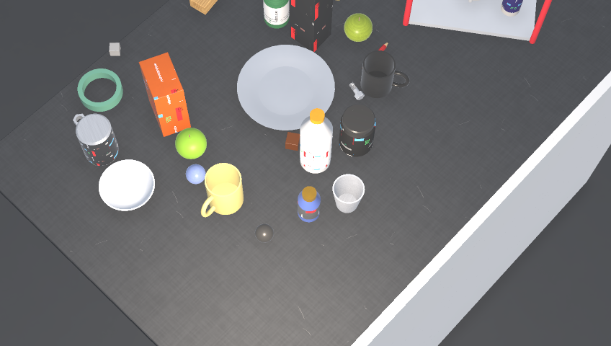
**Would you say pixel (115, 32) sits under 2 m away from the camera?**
no

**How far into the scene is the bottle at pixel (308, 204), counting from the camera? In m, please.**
2.10 m

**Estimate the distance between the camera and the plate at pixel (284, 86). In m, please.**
2.30 m

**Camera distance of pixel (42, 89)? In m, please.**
3.24 m

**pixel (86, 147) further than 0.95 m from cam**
yes

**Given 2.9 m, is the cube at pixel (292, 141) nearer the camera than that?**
yes

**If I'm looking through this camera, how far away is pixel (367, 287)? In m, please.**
2.11 m

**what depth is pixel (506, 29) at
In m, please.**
2.36 m

